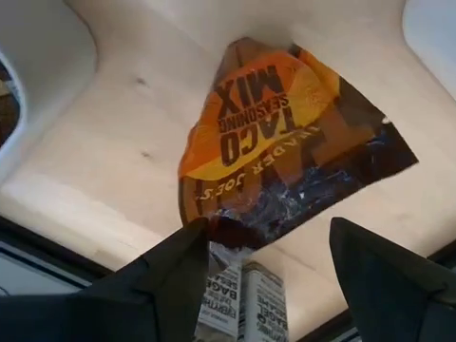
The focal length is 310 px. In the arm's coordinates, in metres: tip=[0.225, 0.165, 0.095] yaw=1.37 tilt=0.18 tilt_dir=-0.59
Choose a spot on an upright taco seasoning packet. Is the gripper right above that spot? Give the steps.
Upright taco seasoning packet: pixel (282, 151)
Where the gripper would land: (274, 126)
Offset right in the image ≈ 0.002 m
Offset up in the image ≈ 0.027 m (measured parallel to the ground, though from here the point appears below the landing spot)
Image right, in the arm's axes = (cos(yaw), sin(yaw)) = (cos(1.37), sin(1.37)) = (0.199, 0.980)
Image up, in the arm's axes = (-sin(yaw), cos(yaw)) = (-0.980, 0.199)
Move = offset right × image right + offset up × image up = 0.002 × (0.199, 0.980) + 0.027 × (-0.980, 0.199) = (-0.026, 0.007) m
New position = tip + move = (0.225, 0.165) + (-0.026, 0.007) = (0.199, 0.172) m
Distance to move = √((-0.026)² + 0.007²) = 0.027 m
Lined up (within 0.02 m)? 0.027 ≥ 0.02, so no
